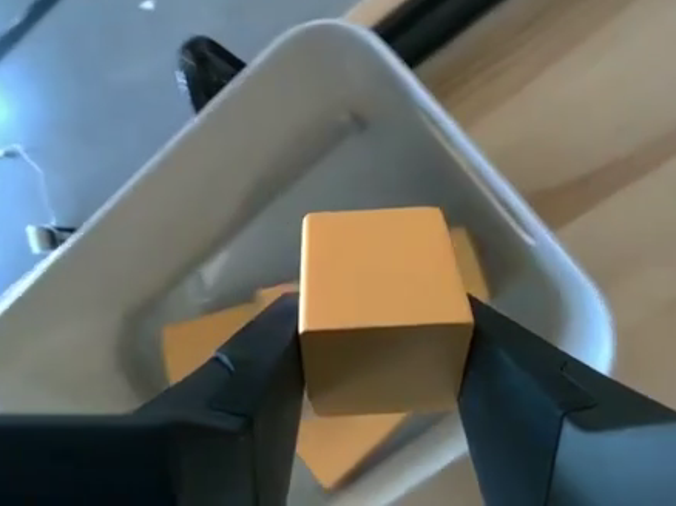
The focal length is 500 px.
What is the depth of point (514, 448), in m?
0.073
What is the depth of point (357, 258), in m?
0.096
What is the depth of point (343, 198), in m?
0.233
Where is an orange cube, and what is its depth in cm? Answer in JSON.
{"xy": [386, 304], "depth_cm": 8.8}
